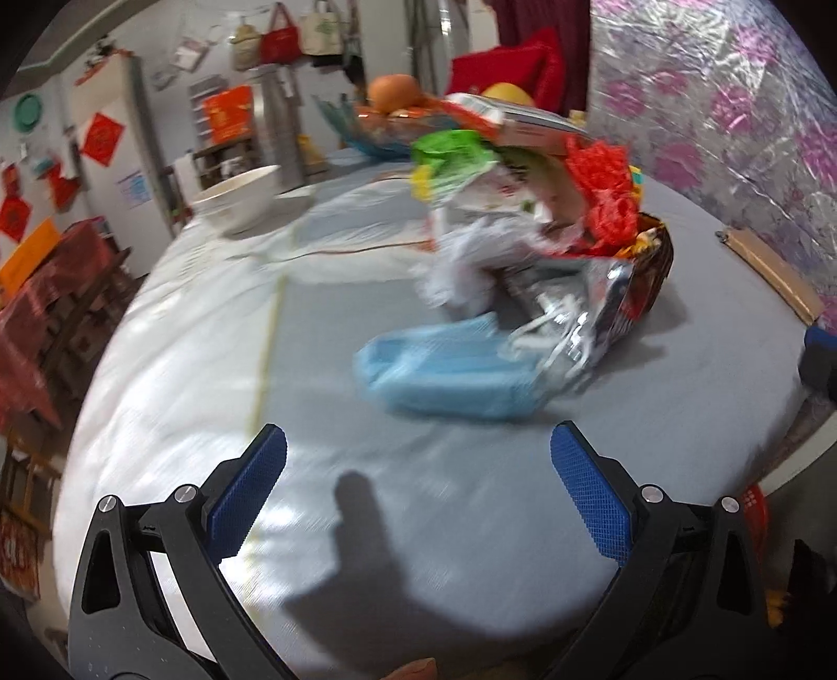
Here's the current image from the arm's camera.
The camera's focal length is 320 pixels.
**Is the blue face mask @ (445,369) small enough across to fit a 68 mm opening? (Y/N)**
Y.

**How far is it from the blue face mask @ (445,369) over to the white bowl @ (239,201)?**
308 mm.

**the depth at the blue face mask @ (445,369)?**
129 mm.

